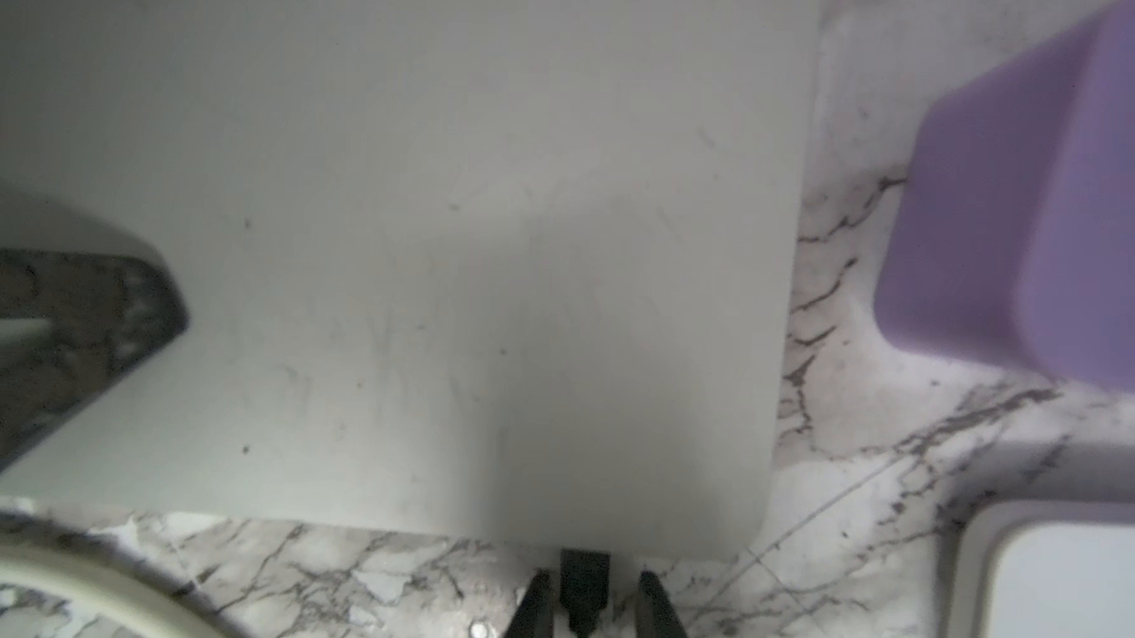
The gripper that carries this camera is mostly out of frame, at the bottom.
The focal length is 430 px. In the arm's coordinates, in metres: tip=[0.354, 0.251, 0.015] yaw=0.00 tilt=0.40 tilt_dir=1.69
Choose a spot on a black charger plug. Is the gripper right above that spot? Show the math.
Black charger plug: pixel (585, 593)
Where the gripper would land: (600, 606)
Gap right in the image ≈ -0.003 m
Gap up in the image ≈ 0.005 m
Image right, in the arm's axes = (cos(yaw), sin(yaw)) = (cos(0.00), sin(0.00)) = (1.000, 0.000)
Image up, in the arm's axes = (-sin(yaw), cos(yaw)) = (0.000, 1.000)
Move = gap right × image right + gap up × image up = -0.003 × (1.000, 0.000) + 0.005 × (0.000, 1.000) = (-0.003, 0.005) m
Goal = tip + move = (0.354, 0.251) + (-0.003, 0.005) = (0.351, 0.256) m
Length of the move = √((-0.003)² + 0.005²) = 0.006 m
Lined up (within 0.02 m)? 0.006 < 0.02, so yes
